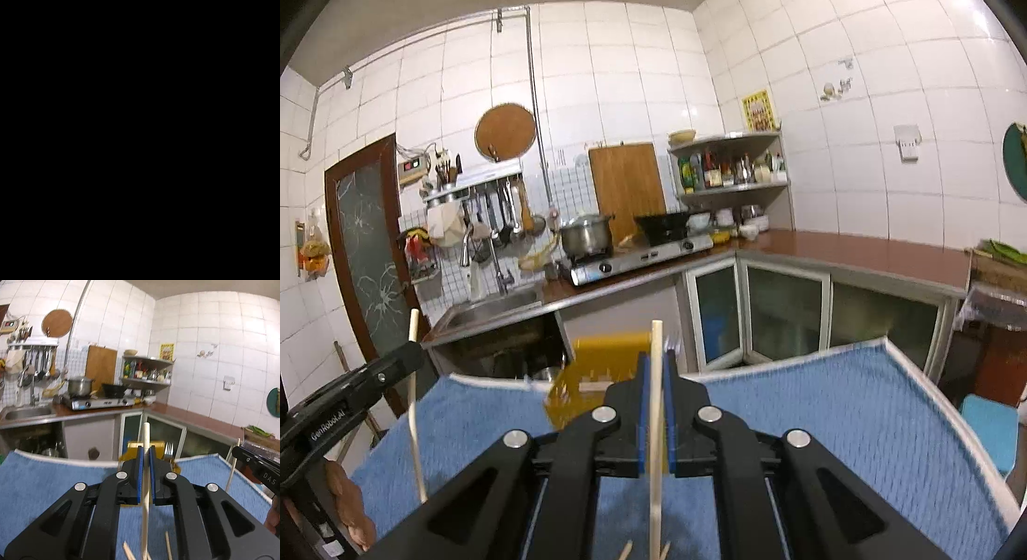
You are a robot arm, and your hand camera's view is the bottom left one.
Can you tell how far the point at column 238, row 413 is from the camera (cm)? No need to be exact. Somewhere near 127 cm.
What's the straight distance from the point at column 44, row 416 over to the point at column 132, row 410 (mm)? I'd say 868 mm.
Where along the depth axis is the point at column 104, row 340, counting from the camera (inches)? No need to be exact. Looks like 58 in.
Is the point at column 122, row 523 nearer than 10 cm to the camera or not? nope
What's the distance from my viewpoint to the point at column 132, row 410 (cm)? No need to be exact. Roughly 140 cm.
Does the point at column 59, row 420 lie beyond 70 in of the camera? nope
